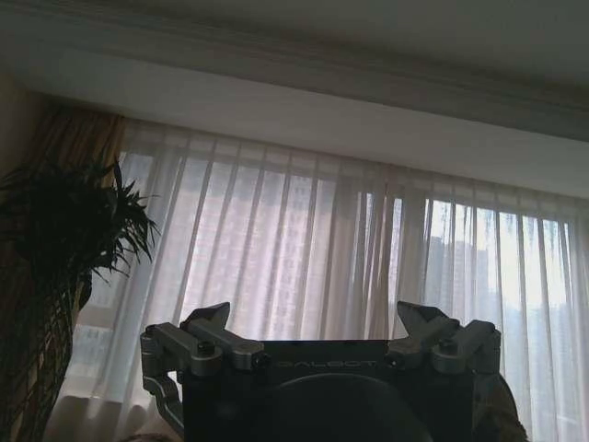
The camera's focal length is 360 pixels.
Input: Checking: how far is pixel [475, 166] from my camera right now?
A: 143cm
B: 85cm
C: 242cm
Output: C: 242cm
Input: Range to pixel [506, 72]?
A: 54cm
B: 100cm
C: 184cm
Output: C: 184cm
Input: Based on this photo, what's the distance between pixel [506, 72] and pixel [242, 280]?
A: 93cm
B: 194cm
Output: B: 194cm
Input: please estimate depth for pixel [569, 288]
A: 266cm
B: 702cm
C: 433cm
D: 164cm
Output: A: 266cm
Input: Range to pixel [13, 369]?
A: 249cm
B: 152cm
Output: B: 152cm
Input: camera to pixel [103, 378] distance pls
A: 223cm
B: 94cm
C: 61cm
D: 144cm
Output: A: 223cm
